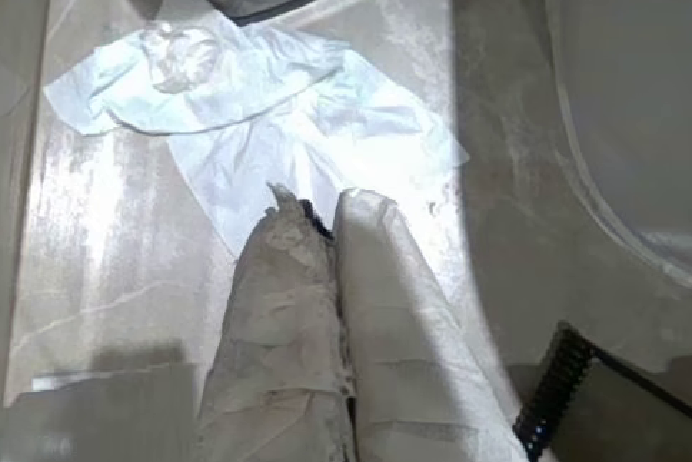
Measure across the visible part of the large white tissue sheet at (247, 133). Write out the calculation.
Actual size ≈ 13.6 cm
Opposite edges: (197, 199), (322, 37)
Size in pixels = √((322 - 197)² + (199 - 37)²) = 205 px
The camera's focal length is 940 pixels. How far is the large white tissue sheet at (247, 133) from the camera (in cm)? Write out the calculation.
Depth = focal length × actual size / size in pixels = 940 × 13.6 / 205 = 62.4 cm
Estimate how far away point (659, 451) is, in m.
0.628
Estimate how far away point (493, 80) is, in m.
0.637
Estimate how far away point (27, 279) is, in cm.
62.5
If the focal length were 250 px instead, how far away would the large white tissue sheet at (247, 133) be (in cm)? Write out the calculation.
Depth = focal length × actual size / size in pixels = 250 × 13.6 / 205 = 16.6 cm
